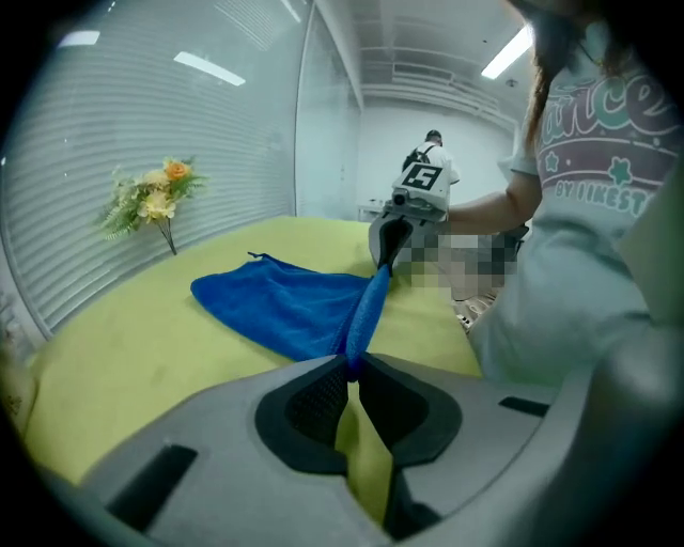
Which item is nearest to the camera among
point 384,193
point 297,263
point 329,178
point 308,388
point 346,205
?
point 308,388

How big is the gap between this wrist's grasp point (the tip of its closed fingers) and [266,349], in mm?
87

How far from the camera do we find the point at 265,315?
6.40 inches

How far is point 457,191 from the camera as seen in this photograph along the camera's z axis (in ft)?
7.954

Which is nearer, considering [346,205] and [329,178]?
[329,178]

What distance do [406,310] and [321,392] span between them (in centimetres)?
15.4

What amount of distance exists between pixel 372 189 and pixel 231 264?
2.837m

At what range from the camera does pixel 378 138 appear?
7.382 feet

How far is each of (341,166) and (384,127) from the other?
1.550m

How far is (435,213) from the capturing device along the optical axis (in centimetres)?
21.5

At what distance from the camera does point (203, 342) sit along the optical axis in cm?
12.3

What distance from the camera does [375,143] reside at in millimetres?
2296

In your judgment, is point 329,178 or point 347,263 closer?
point 347,263

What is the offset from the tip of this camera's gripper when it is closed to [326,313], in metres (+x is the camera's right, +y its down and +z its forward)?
(-0.030, -0.011, 0.055)

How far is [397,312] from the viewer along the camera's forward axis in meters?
0.192

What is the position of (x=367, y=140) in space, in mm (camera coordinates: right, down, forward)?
(337, -2266, 2290)

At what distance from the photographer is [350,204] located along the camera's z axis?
2319 mm

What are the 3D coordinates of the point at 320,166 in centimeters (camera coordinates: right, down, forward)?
(-20.8, -82.0, 109.5)

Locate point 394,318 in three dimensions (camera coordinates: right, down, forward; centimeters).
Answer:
(5.6, 5.4, 18.2)

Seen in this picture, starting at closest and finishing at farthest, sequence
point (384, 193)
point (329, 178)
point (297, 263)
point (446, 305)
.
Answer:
point (446, 305) → point (297, 263) → point (329, 178) → point (384, 193)

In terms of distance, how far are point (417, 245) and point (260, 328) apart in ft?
0.694

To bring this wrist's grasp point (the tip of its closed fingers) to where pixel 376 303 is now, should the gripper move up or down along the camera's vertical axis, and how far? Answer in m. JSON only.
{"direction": "up", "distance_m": 0.026}

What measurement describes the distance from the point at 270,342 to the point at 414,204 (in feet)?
0.842

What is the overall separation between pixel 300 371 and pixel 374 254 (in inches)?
6.75

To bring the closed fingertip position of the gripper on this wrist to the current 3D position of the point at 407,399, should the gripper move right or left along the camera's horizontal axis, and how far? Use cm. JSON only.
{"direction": "right", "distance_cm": 2.0}

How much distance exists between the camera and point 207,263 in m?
0.270
